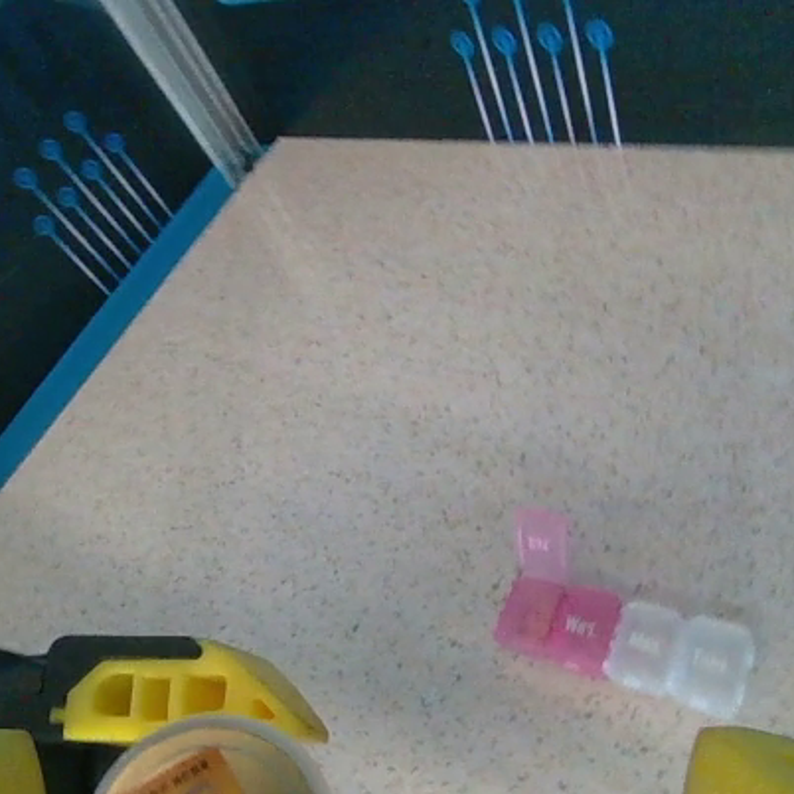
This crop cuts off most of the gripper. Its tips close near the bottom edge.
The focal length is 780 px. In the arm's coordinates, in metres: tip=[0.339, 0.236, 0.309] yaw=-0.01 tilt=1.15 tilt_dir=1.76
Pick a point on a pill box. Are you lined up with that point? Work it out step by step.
Pill box: at (625, 642)
Where the gripper would land if it went straight down: below the picture
Offset right in the picture ≈ 0.018 m
Offset up in the picture ≈ 0.127 m
Picture right, in the arm's axes = (cos(yaw), sin(yaw)) = (cos(-0.01), sin(-0.01)) = (1.000, -0.010)
Picture up, in the arm's axes = (-sin(yaw), cos(yaw)) = (0.010, 1.000)
Move = offset right · picture right + offset up · picture up = 0.018 · (1.000, -0.010) + 0.127 · (0.010, 1.000) = (0.019, 0.127) m
New position = tip + move = (0.339, 0.236) + (0.019, 0.127) = (0.358, 0.363) m
Length of the move = √(0.019² + 0.127²) = 0.128 m
Lined up (within 0.02 m)? 0.128 ≥ 0.02, so no
